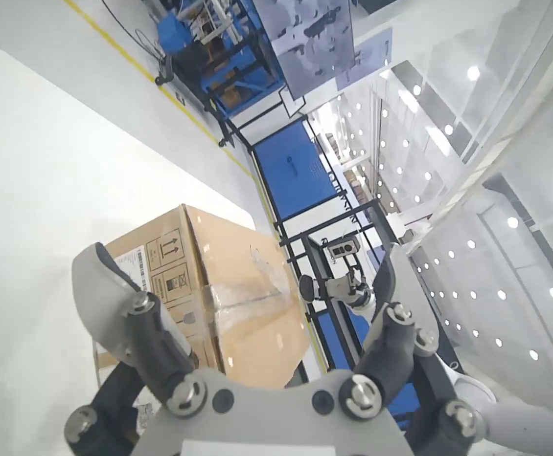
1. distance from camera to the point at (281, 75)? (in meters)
2.75
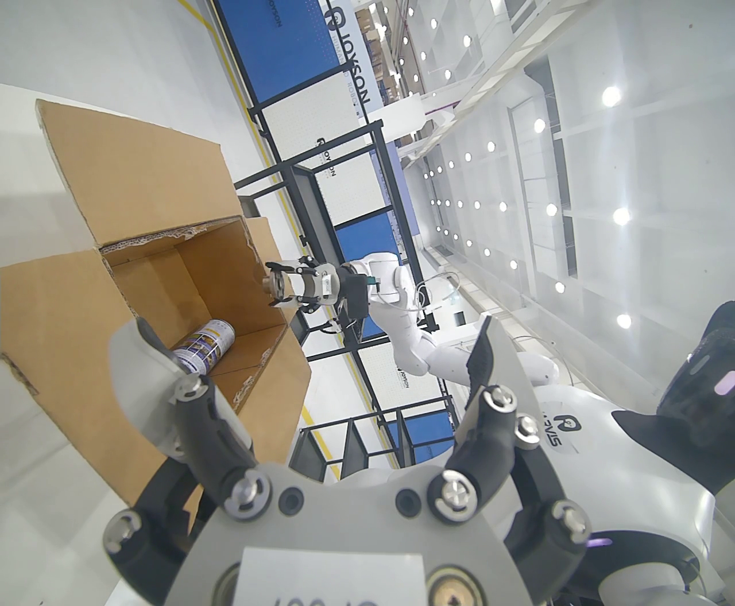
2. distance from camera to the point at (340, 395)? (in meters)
3.11
